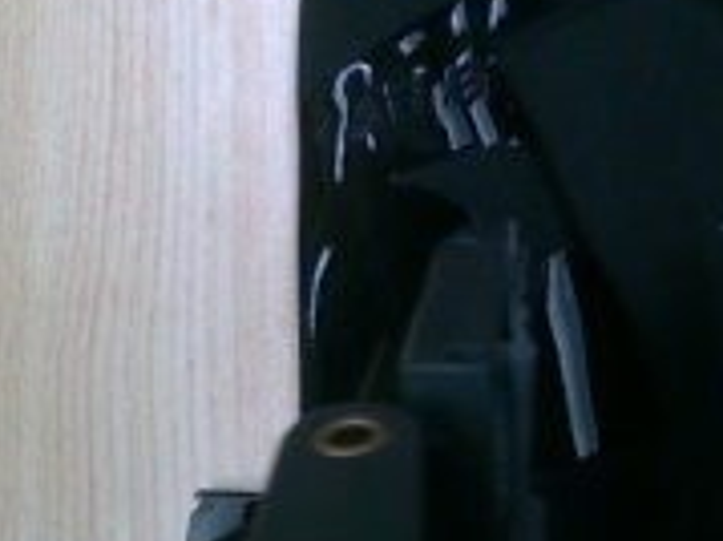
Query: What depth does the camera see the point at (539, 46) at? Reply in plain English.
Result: Roughly 0.108 metres.
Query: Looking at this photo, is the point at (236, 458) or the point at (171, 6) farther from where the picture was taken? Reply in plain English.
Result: My answer is the point at (171, 6).
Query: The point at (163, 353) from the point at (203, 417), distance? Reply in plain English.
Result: Estimated: 0.012 metres.
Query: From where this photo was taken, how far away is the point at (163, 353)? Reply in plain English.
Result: Roughly 0.146 metres.
